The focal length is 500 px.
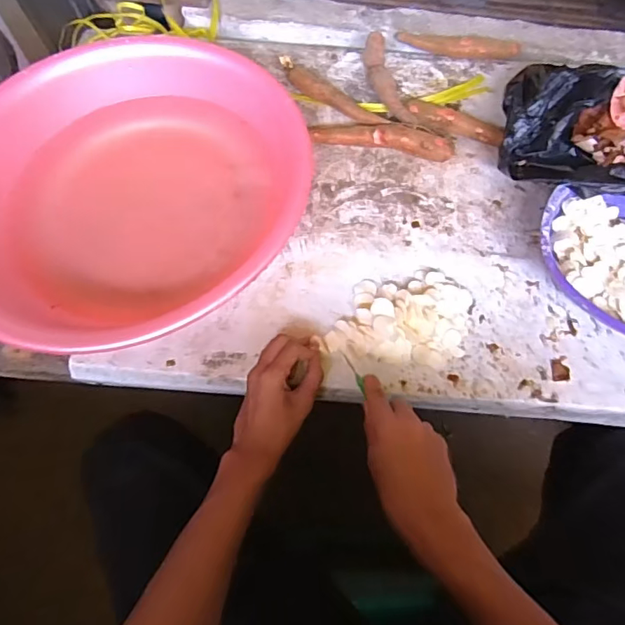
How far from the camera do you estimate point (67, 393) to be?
1284 millimetres

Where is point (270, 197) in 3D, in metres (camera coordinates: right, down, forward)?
(-0.054, -0.154, 0.657)

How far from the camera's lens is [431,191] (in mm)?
684

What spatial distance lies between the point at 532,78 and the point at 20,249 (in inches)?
27.84

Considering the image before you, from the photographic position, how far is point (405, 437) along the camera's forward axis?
470 mm

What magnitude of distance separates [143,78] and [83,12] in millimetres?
257

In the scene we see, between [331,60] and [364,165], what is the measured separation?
0.702 ft

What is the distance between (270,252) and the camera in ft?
1.77

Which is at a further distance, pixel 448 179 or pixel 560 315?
pixel 448 179

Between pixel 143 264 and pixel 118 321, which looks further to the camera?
pixel 143 264

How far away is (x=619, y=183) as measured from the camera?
58.1cm

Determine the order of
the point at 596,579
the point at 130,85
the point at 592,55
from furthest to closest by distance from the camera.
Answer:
the point at 592,55 → the point at 130,85 → the point at 596,579

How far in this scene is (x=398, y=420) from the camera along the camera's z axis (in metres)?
0.48

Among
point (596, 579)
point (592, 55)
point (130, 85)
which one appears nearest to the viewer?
point (596, 579)

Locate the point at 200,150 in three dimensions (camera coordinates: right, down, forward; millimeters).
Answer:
(-155, -230, 690)

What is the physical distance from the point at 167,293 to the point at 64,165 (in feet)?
0.75

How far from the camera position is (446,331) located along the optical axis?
605 mm

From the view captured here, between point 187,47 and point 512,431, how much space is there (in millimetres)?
982

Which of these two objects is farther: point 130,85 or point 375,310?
point 130,85

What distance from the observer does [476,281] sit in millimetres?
631

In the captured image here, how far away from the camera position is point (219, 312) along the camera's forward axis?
63.7cm

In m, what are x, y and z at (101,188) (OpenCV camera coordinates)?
(-0.284, -0.172, 0.687)

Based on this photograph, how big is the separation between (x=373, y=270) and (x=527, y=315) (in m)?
0.20
